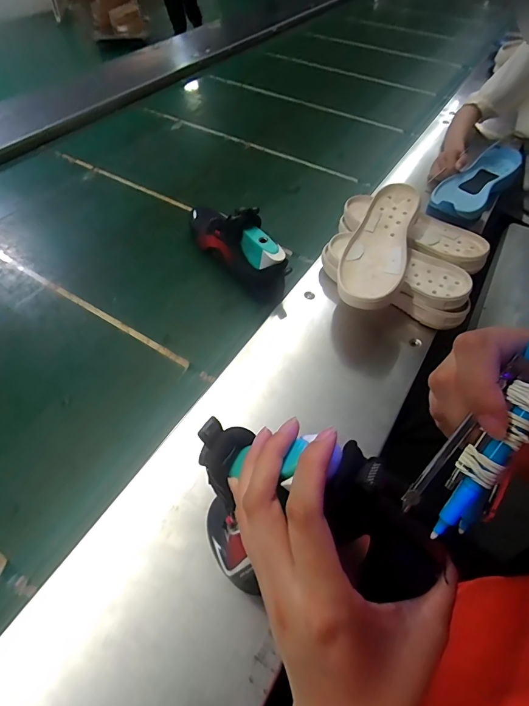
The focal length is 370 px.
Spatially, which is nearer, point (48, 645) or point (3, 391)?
point (48, 645)

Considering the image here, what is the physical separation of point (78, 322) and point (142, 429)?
22.4 cm

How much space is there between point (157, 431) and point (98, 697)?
269 mm

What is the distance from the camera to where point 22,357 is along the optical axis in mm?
573

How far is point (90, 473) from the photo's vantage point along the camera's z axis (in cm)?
47.8

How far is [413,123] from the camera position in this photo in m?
1.200

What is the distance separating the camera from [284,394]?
1.646 ft

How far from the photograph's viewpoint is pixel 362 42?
1292mm

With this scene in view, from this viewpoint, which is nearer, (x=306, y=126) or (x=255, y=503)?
(x=255, y=503)

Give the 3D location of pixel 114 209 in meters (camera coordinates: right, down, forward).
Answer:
(-0.318, -0.305, 0.785)

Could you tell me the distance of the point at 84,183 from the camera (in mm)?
829

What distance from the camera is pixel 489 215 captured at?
3.422 feet

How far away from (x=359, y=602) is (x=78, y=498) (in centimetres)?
40.9

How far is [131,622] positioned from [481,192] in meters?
0.917

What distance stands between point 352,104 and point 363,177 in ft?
1.647

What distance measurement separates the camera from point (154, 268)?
2.256 feet

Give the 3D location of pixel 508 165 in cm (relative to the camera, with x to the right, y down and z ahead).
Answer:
(52.2, -40.1, 79.3)

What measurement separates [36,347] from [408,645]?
0.609m

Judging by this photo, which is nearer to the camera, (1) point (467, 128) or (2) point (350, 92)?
(1) point (467, 128)

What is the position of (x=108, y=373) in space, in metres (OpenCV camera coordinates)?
(-0.235, 0.031, 0.557)

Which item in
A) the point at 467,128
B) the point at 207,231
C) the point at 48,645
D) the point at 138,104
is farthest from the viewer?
the point at 138,104

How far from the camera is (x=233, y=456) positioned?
24.4cm

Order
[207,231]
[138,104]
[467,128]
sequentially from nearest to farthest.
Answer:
[207,231] → [467,128] → [138,104]
